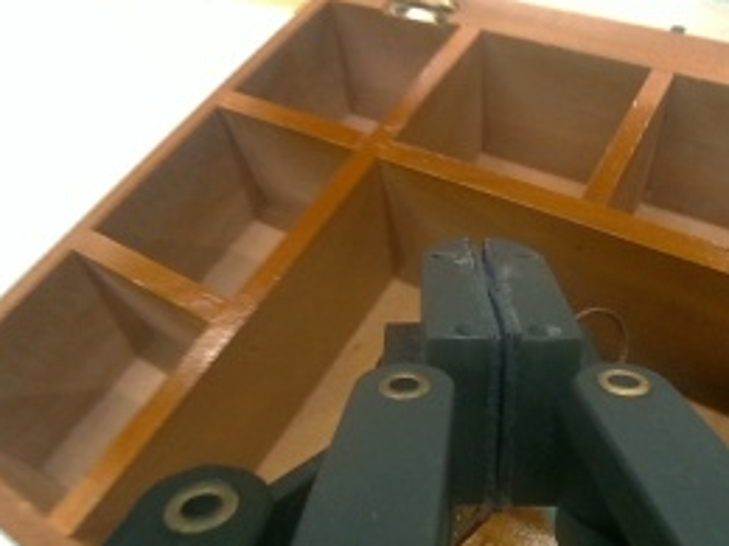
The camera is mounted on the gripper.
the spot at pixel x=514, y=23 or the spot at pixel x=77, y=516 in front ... The spot at pixel x=77, y=516.
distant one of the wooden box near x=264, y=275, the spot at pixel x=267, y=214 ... The spot at pixel x=267, y=214.
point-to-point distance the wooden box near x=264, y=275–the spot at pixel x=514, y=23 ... 4.7 inches.
